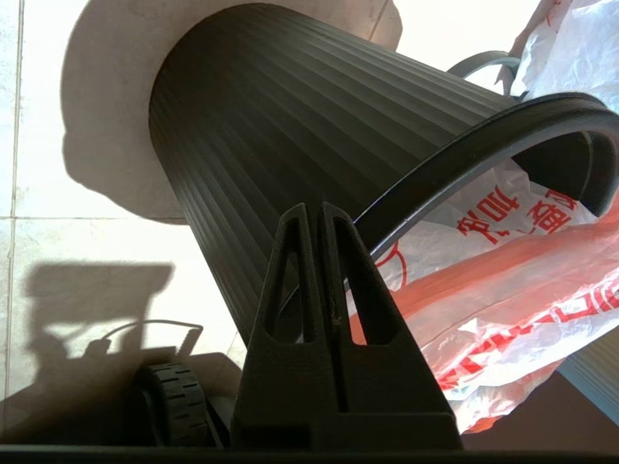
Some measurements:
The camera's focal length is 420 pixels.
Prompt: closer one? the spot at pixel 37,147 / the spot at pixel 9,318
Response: spot at pixel 37,147

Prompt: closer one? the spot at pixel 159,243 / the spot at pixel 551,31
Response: spot at pixel 159,243

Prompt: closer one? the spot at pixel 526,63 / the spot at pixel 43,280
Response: spot at pixel 43,280

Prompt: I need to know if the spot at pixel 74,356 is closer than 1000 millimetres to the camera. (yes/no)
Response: Yes

